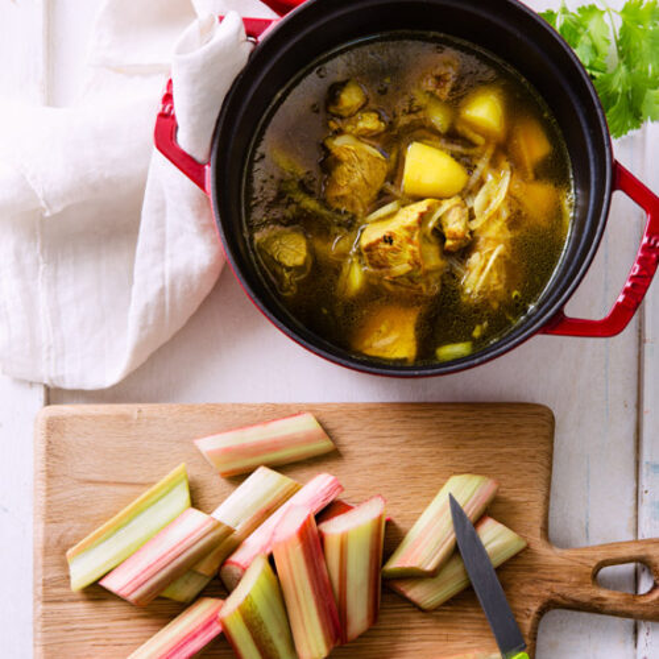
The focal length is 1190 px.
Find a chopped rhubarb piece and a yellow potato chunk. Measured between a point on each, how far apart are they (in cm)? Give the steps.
Chopped rhubarb piece: pixel (356, 564), depth ≈ 71.9 cm
Yellow potato chunk: pixel (432, 173), depth ≈ 68.4 cm
Gap in the image plane ≈ 23.6 cm
Depth gap = 71.9 - 68.4 = 3.5 cm
Straight-line distance = √(gap in the image plane² + depth gap²) = √(23.6² + 3.5²) = 23.9 cm
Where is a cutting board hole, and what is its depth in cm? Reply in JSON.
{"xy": [625, 579], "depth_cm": 77.6}
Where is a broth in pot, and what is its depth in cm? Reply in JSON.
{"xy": [409, 198], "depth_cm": 69.0}
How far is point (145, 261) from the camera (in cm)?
73.8
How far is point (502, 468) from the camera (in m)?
0.76
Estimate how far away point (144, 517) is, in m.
0.74
